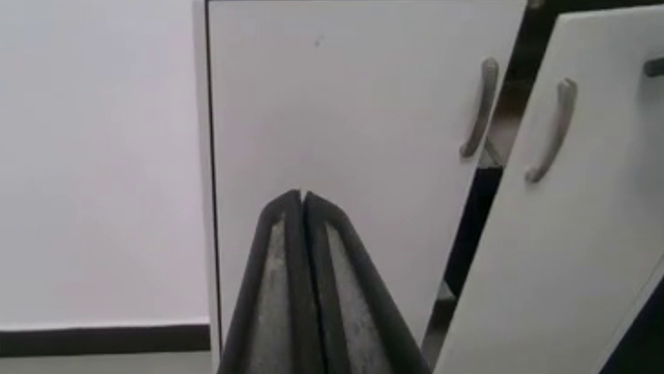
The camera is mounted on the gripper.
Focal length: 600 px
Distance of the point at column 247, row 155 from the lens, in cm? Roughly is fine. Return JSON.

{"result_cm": 43}

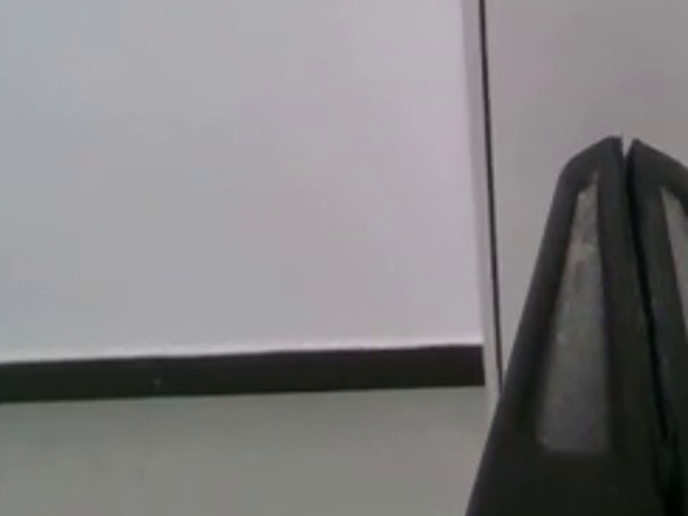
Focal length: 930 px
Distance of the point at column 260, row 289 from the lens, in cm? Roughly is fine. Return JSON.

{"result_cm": 89}

